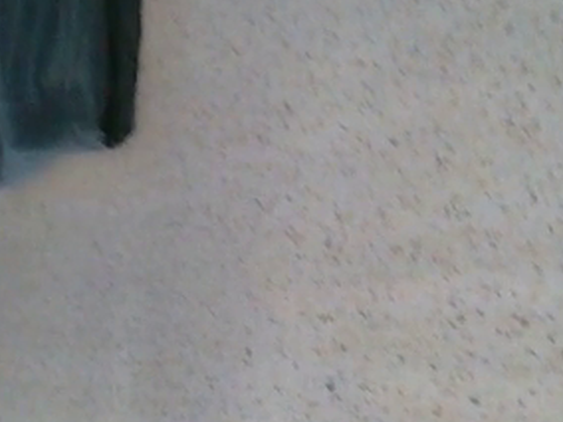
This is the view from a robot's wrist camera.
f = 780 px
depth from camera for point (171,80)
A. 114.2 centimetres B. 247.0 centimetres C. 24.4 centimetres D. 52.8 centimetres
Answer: D
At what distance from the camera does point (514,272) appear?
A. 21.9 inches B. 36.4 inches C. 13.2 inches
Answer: C
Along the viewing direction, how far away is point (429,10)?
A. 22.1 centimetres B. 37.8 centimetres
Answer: B
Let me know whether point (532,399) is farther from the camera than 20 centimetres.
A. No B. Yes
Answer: B
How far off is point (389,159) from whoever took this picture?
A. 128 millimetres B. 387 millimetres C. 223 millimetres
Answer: B
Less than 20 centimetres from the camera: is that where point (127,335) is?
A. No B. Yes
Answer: A
